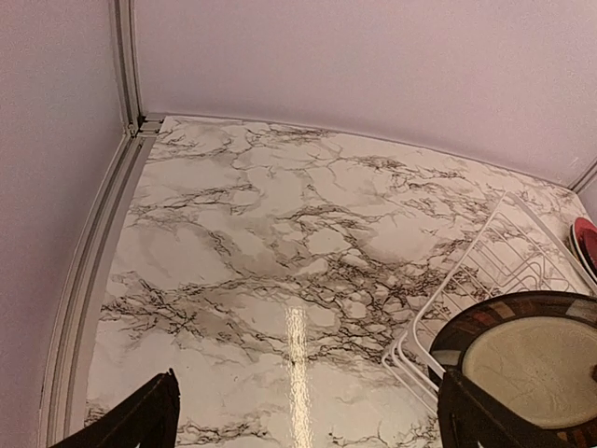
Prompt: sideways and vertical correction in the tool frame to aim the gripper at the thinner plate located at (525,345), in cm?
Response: Right 17.9 centimeters / down 8.2 centimeters.

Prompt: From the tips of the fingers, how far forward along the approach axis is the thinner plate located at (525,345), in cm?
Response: 8.2 centimeters.

